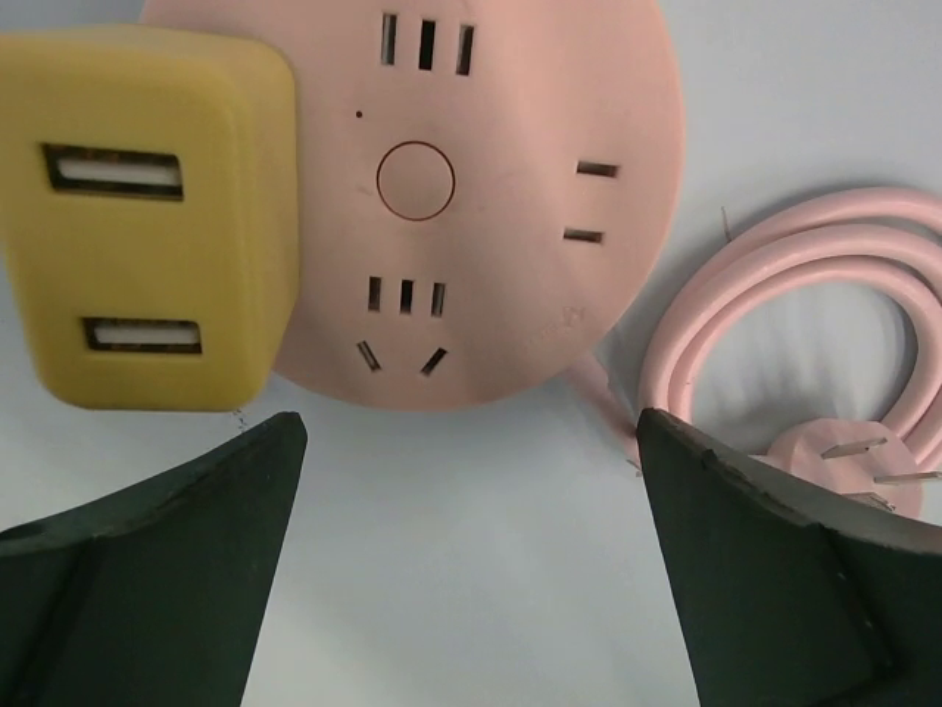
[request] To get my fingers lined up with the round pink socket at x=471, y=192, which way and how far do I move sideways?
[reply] 0.1 cm to the right
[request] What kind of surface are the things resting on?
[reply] A plain, pale grey surface
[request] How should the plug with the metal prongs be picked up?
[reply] By its plastic body, not the prongs
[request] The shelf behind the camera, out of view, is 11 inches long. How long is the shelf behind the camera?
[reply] 11 inches
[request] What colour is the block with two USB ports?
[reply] The block with two USB ports is yellow.
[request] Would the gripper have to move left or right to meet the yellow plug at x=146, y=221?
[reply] Left
